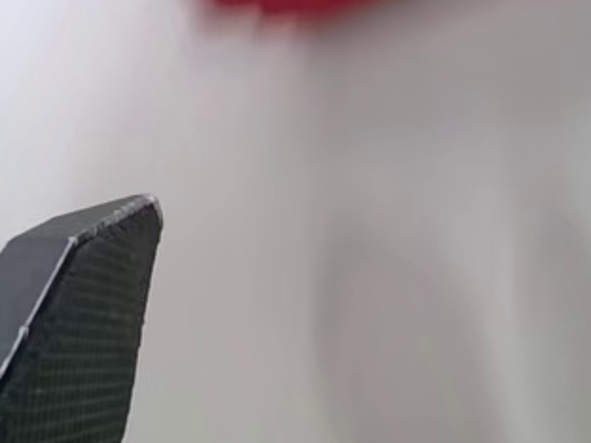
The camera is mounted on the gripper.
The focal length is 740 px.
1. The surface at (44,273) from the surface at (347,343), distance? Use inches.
2.5
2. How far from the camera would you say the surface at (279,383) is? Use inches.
4.7
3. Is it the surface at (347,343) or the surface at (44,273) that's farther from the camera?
surface at (347,343)
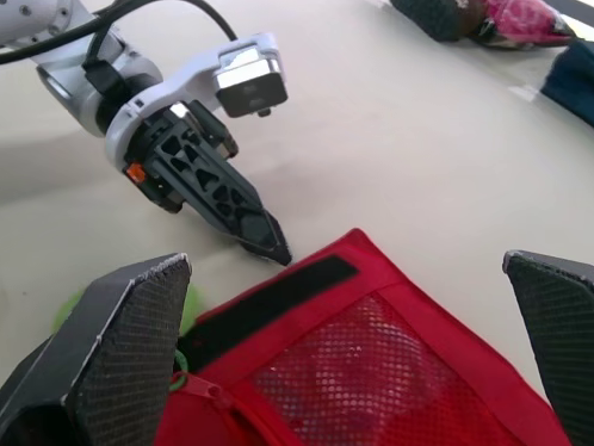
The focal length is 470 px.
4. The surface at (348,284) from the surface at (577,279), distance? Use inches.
8.1
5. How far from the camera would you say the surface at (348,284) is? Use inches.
11.1
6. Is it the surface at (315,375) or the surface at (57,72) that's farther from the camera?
surface at (57,72)
